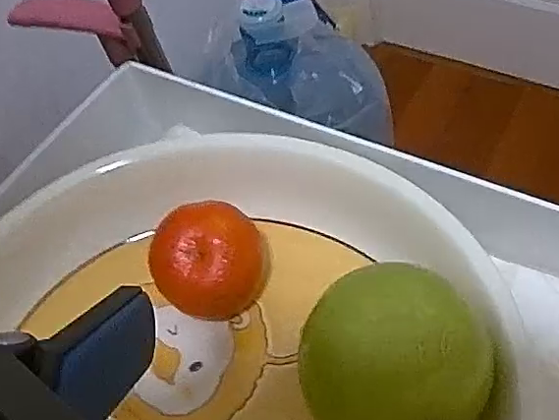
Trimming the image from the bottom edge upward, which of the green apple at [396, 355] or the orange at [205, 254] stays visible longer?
The orange
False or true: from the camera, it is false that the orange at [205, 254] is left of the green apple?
False
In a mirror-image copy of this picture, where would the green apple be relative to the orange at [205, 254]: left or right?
Left
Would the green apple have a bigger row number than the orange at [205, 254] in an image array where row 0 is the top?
Yes
